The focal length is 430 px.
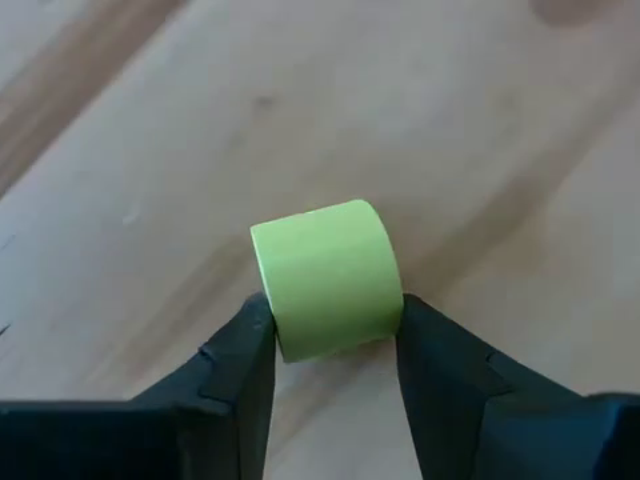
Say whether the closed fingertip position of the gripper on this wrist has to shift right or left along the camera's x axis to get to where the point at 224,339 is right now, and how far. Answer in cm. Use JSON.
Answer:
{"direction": "left", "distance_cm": 2.2}

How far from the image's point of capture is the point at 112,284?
0.106m

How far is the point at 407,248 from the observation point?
0.112 metres

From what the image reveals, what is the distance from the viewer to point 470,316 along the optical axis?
11.4 cm

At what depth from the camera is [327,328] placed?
96mm

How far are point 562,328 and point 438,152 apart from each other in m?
0.057

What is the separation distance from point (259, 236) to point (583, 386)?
3.78 inches

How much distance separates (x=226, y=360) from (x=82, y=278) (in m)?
0.058

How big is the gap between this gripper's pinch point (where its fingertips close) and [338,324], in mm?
13

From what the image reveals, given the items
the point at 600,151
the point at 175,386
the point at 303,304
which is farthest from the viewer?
the point at 600,151

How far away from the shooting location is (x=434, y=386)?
0.253 feet

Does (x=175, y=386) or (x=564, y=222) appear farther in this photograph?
(x=564, y=222)

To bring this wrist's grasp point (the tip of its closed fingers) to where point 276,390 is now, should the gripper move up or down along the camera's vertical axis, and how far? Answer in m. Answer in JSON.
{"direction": "down", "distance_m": 0.019}

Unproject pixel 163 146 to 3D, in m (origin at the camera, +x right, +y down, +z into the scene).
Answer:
(-0.039, -0.023, 0.105)

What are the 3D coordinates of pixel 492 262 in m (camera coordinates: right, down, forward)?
(0.044, 0.006, 0.114)

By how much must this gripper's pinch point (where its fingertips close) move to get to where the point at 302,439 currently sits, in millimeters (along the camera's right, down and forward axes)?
(-9, 32, 2)

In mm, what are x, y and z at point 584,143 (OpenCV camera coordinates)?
(67, -25, 114)

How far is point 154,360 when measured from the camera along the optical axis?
109 mm

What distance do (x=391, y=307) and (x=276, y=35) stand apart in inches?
2.78

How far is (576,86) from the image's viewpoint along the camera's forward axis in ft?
0.367

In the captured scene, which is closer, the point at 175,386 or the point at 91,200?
the point at 175,386

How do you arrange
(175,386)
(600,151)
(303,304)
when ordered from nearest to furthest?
(175,386) < (303,304) < (600,151)

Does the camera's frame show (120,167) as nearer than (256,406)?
No

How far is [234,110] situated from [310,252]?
0.041m

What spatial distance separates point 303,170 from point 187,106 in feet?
0.107

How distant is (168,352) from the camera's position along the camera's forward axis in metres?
0.109

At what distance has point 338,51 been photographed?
0.106 m
